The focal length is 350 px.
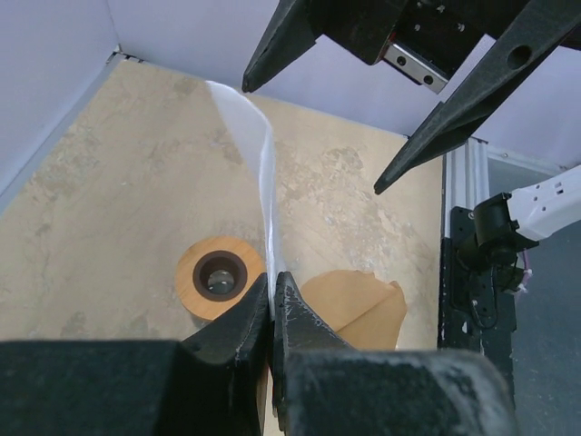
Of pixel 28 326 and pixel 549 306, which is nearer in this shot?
pixel 28 326

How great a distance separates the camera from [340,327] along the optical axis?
30.8 centimetres

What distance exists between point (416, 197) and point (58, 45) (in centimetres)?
69.8

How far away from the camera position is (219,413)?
0.05 m

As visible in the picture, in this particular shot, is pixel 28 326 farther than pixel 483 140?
No

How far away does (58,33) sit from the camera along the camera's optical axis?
60.1 cm

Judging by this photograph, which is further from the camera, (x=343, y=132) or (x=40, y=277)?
(x=343, y=132)

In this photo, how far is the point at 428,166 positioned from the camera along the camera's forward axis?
72.1cm

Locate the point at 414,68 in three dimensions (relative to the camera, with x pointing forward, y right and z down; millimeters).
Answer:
(210, 71, -91)

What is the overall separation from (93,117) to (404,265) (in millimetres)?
624

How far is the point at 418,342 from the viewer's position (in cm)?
54.1

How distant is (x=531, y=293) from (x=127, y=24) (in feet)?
3.05

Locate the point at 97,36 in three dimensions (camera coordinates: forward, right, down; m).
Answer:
(0.694, -0.393, -0.366)

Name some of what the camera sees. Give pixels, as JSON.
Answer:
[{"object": "filter", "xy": [260, 172]}]

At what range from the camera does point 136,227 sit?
0.56 m

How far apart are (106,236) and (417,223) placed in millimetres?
528

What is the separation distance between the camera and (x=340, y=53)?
2.207 feet

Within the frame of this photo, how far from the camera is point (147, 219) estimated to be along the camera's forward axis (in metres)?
0.57
